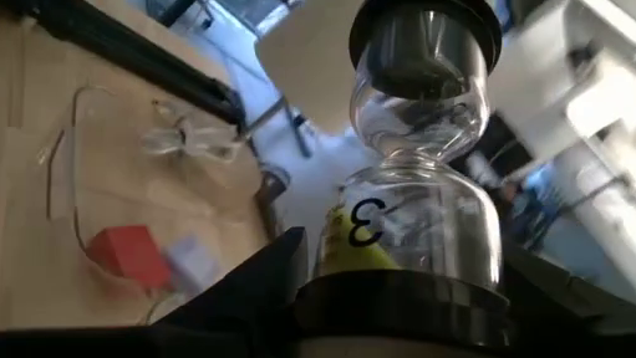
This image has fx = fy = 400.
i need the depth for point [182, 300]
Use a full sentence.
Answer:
The range from the camera to point [182, 300] is 39.9 centimetres.
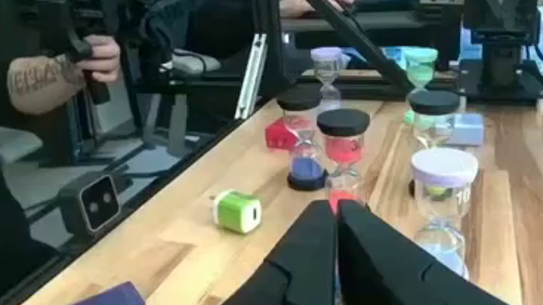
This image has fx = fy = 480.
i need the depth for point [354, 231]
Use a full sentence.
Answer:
The range from the camera to point [354, 231] is 8.7 centimetres.
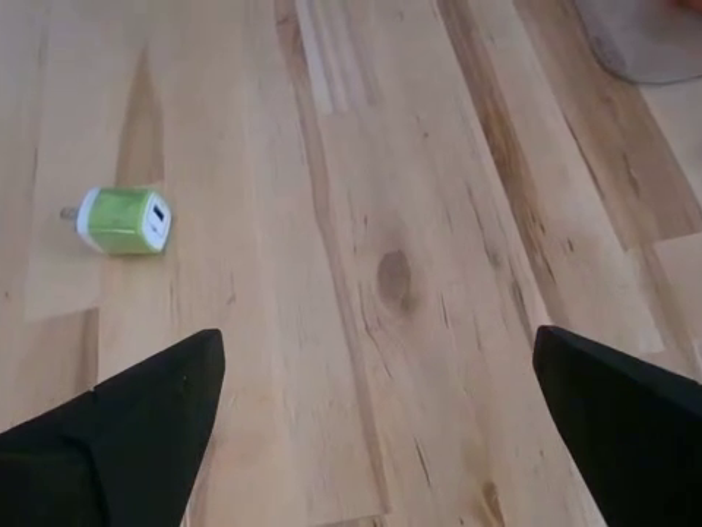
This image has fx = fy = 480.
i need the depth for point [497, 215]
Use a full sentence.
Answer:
The range from the camera to point [497, 215] is 24.1 centimetres.
